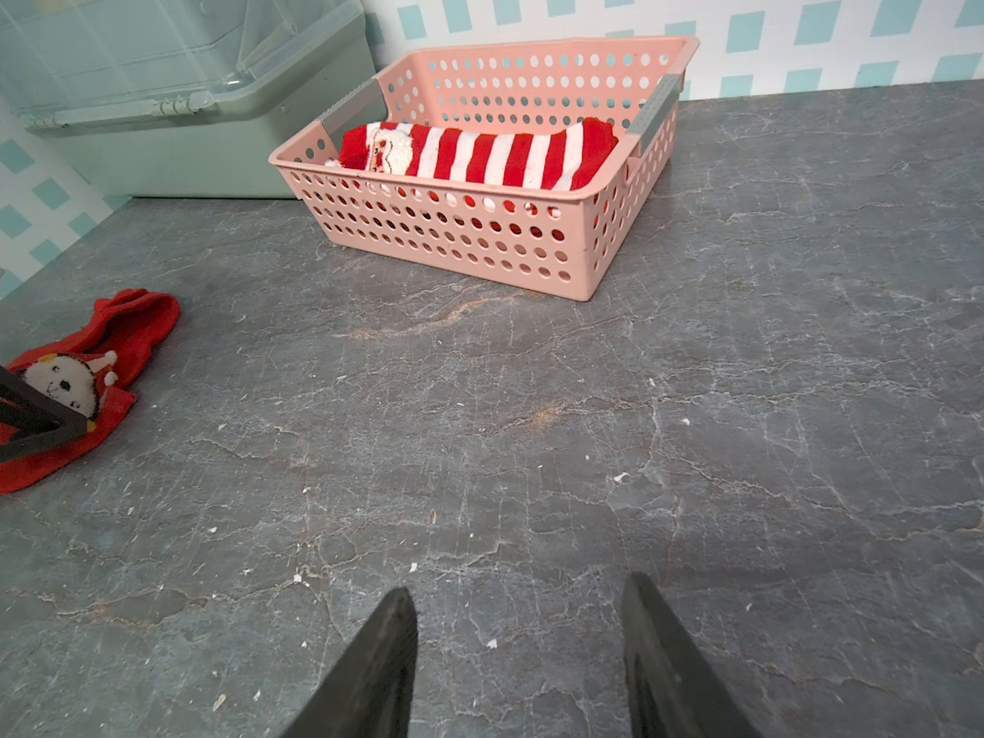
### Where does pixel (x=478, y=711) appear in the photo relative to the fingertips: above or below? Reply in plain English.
Pixel (x=478, y=711) appears below the fingertips in the photo.

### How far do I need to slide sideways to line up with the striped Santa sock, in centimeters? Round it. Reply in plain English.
From here, 3 centimetres right.

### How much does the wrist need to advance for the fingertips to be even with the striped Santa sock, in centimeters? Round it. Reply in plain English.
Around 31 centimetres forward.

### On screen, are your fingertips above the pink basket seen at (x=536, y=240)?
No.

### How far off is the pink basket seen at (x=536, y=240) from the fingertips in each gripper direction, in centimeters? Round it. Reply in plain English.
You'd move 1 centimetre right, 4 centimetres up and 22 centimetres forward.

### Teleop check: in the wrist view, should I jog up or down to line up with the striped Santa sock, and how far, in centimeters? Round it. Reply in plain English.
The striped Santa sock is 7 centimetres up.

